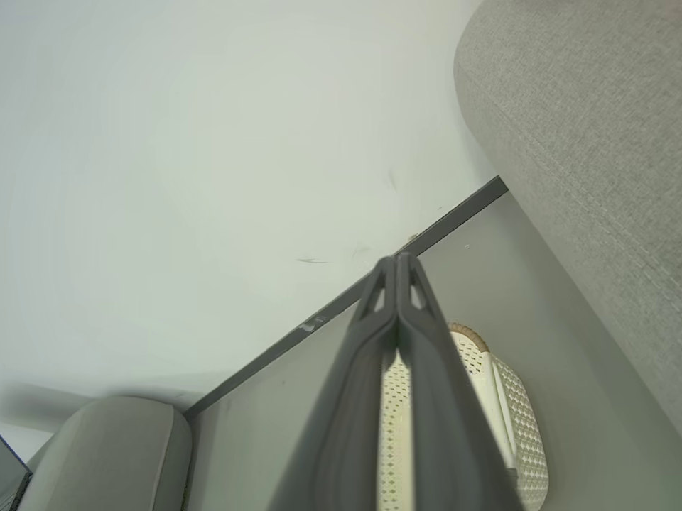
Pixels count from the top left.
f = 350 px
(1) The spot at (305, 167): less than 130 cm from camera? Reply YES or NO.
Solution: YES
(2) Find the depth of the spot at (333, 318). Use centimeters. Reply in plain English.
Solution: Relative to the camera, the spot at (333, 318) sits at a depth of 87.5 cm.
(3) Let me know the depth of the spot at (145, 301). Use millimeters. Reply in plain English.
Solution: In camera coordinates, the spot at (145, 301) has a depth of 806 mm.
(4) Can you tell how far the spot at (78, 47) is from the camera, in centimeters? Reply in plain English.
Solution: Looking through the camera, the spot at (78, 47) is about 43.3 cm away.
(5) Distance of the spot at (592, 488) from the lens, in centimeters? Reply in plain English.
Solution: From where the picture was taken, the spot at (592, 488) is about 34.9 cm away.
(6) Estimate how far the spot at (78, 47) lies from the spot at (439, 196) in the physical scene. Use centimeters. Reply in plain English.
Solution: The spot at (78, 47) lies at a distance from the spot at (439, 196) of about 54.9 cm.
